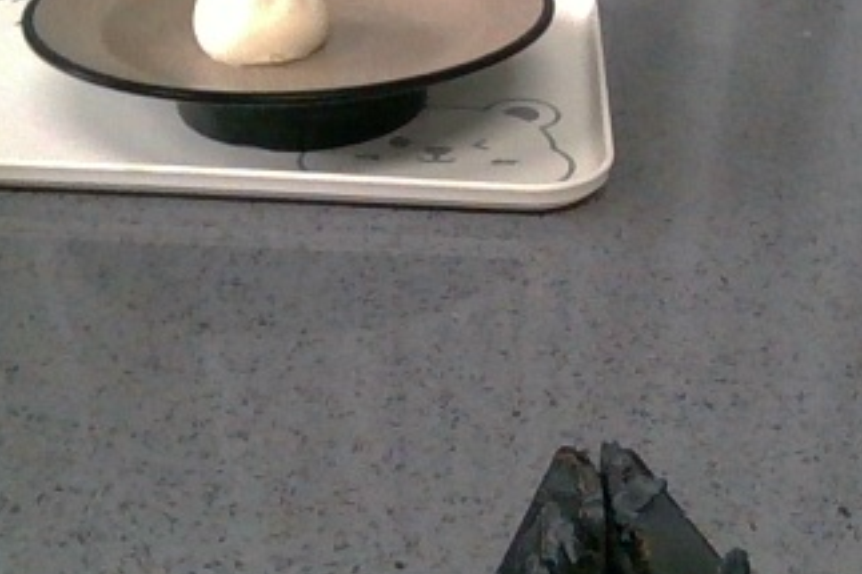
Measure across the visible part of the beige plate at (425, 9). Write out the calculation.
Actual span ≈ 22.2 cm
Opposite edges: (25, 25), (550, 2)
Span in the image = √((550 − 25)² + (25 − 2)²) = 526 px
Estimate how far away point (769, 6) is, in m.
0.655
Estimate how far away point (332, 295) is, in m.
0.361
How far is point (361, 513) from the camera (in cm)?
27.2
